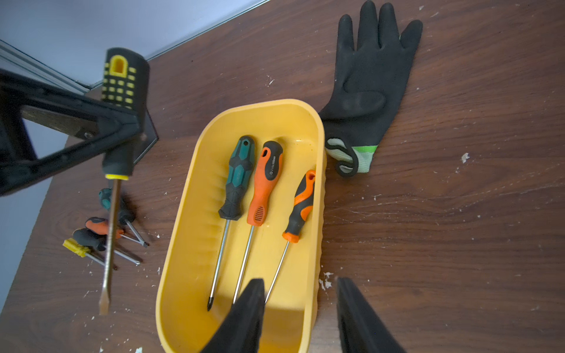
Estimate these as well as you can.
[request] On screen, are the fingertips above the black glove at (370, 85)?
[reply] no
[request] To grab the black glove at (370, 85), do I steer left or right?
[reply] right
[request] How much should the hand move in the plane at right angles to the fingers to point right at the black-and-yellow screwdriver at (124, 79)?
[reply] left 137 mm / up 83 mm
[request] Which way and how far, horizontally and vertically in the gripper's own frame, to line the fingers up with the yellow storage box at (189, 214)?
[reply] left 129 mm / down 54 mm
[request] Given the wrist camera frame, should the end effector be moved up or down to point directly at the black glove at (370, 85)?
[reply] up
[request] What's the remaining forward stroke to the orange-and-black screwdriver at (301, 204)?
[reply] around 124 mm
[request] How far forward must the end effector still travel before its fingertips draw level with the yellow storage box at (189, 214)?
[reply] around 130 mm
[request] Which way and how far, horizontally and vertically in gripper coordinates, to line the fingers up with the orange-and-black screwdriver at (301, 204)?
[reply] right 5 mm / down 37 mm
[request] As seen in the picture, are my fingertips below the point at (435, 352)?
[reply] no
